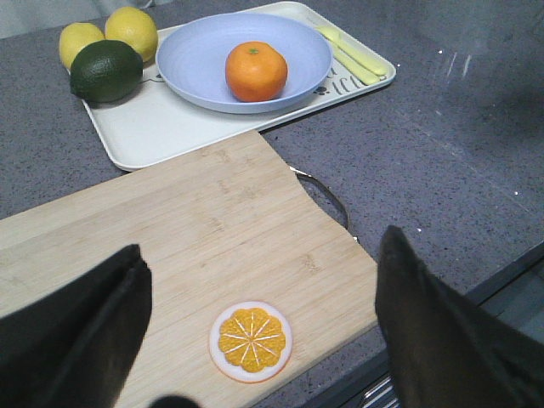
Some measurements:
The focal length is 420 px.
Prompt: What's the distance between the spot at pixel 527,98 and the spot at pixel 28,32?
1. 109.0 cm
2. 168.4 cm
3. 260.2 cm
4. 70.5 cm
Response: 4

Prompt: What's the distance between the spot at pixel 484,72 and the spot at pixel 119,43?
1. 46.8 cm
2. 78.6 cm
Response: 1

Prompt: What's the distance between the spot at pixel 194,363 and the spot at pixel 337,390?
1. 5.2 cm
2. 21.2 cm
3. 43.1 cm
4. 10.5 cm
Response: 4

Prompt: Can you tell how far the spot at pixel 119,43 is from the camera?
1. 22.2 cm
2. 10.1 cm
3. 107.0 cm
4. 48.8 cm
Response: 4

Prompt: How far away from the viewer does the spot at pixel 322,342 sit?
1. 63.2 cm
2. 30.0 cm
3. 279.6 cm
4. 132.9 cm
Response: 2

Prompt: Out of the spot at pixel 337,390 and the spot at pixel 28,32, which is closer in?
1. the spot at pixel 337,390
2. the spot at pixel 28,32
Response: 1

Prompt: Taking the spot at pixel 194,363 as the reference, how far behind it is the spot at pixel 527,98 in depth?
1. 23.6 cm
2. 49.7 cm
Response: 1

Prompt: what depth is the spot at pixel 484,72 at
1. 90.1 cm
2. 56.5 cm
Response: 2

